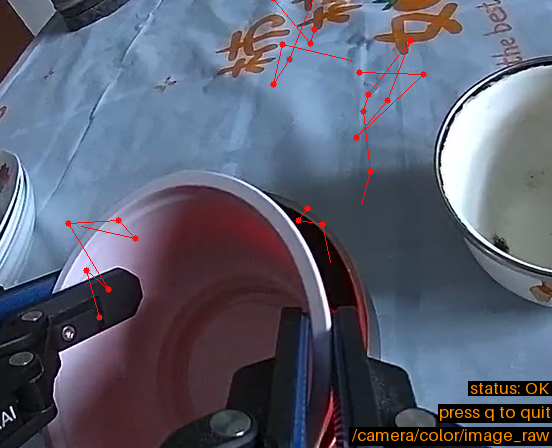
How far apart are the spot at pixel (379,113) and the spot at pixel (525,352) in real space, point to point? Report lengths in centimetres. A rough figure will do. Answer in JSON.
{"answer_cm": 16}

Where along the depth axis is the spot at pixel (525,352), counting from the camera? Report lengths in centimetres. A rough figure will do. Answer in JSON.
{"answer_cm": 17}

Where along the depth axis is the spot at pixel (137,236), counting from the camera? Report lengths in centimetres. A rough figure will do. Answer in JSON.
{"answer_cm": 18}

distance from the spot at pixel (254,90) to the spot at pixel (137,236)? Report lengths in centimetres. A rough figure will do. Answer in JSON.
{"answer_cm": 19}

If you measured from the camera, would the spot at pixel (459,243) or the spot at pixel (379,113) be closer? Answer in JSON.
{"answer": "spot at pixel (459,243)"}

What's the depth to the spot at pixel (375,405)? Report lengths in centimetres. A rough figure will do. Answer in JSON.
{"answer_cm": 9}

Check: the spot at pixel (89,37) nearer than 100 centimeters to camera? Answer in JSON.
{"answer": true}

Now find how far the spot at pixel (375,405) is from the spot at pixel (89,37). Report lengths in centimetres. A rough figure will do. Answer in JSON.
{"answer_cm": 60}

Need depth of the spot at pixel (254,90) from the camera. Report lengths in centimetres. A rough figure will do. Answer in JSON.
{"answer_cm": 34}

